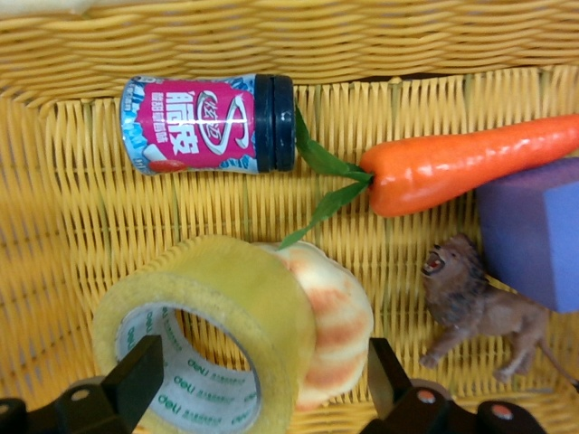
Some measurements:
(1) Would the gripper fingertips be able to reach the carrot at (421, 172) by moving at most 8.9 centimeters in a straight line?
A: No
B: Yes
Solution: A
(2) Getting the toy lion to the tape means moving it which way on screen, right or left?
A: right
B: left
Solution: B
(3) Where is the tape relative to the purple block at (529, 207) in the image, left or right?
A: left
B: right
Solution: A
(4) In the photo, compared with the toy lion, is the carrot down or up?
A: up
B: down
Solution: A
